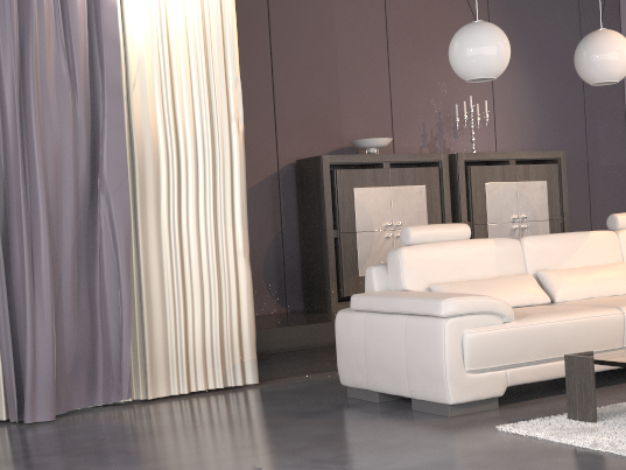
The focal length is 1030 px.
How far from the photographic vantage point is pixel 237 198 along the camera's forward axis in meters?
5.86

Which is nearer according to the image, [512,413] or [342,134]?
[512,413]

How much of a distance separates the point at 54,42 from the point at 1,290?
1267 mm

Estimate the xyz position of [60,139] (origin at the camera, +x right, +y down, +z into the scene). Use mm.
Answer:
(-1267, -478, 5189)

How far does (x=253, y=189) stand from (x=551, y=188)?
243 centimetres

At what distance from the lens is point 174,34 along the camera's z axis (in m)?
5.69

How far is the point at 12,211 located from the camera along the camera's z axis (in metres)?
5.08

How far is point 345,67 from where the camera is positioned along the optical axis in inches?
300

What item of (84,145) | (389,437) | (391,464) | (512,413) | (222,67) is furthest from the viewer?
(222,67)

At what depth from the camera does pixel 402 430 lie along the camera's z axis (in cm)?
432

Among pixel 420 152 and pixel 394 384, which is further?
pixel 420 152

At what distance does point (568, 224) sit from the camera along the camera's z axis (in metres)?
8.14

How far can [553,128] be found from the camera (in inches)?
339

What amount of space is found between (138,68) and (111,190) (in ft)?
2.35

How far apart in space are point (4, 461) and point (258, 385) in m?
1.94

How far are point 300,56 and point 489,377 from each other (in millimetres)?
3500

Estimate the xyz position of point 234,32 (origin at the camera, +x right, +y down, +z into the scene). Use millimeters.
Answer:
(-442, -1146, 5869)

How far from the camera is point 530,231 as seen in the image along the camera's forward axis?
792 centimetres

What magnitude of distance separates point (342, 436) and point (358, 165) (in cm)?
334

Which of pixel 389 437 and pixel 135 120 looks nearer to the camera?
pixel 389 437

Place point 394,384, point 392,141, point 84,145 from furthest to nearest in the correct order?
point 392,141 > point 84,145 > point 394,384

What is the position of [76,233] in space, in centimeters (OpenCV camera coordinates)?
(-120, -1, 524)

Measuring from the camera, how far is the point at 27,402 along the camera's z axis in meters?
5.02
